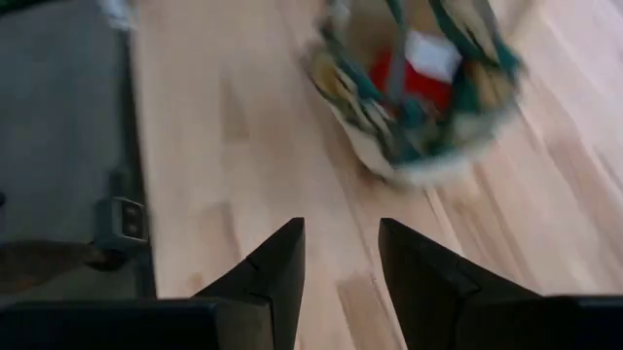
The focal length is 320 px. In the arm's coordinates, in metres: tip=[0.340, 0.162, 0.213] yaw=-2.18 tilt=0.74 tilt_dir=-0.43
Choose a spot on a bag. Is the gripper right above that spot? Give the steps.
Bag: at (414, 146)
Going straight down, the gripper lands at: (365, 272)
Error right in the image ≈ 0.043 m
Error up in the image ≈ 0.083 m
Image right, in the arm's axes = (cos(yaw), sin(yaw)) = (cos(-2.18), sin(-2.18)) = (-0.572, -0.820)
Image up, in the arm's axes = (-sin(yaw), cos(yaw)) = (0.820, -0.572)
Move = error right * image right + error up * image up = 0.043 * (-0.572, -0.820) + 0.083 * (0.820, -0.572) = (0.043, -0.083) m
New position = tip + move = (0.340, 0.162) + (0.043, -0.083) = (0.383, 0.079) m
Length of the move = sqrt(0.043^2 + (-0.083)^2) = 0.093 m
Lined up (within 0.02 m)? 0.093 >= 0.02, so no
